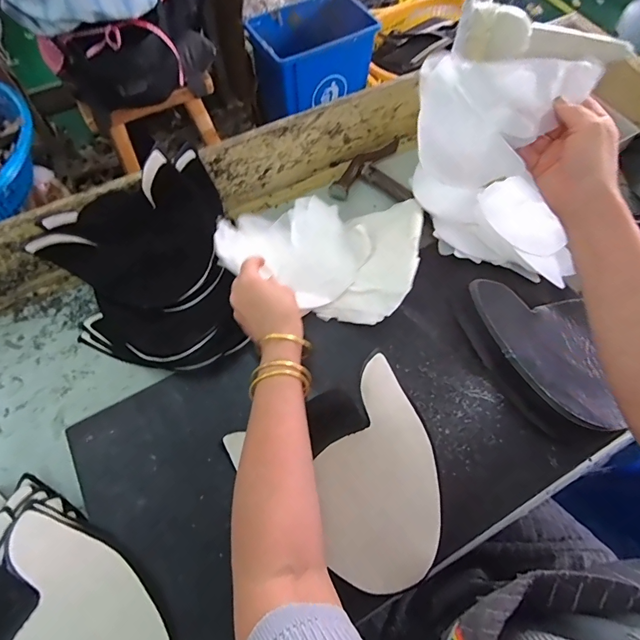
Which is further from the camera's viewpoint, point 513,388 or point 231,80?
point 231,80

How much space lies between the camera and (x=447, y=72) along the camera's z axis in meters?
0.395

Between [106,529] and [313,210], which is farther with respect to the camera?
[313,210]

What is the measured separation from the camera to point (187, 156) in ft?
1.543

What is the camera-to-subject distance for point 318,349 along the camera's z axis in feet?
1.487

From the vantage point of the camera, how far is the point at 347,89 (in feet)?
4.578

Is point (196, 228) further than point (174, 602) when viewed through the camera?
Yes

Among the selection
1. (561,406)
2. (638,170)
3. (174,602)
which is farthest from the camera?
(638,170)

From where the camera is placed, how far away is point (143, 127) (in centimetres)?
159.9

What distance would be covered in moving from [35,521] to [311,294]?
1.183 feet

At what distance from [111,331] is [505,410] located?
1.570 ft

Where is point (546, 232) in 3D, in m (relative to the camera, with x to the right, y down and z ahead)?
(0.273, -0.105, 0.469)

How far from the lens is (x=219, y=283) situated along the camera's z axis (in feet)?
1.539

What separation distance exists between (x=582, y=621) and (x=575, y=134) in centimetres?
37.9

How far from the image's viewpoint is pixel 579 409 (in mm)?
411

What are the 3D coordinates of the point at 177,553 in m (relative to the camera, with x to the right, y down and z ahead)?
(-0.135, 0.221, 0.368)

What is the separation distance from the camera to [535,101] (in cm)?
38.7

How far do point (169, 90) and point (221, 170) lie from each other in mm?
675

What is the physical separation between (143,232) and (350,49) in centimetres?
112.8

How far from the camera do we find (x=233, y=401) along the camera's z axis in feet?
1.432

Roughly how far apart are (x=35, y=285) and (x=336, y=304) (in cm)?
41.2

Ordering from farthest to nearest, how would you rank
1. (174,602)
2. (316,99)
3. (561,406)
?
(316,99)
(561,406)
(174,602)

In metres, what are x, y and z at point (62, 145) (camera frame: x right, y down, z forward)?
(-1.160, -0.789, 1.756)
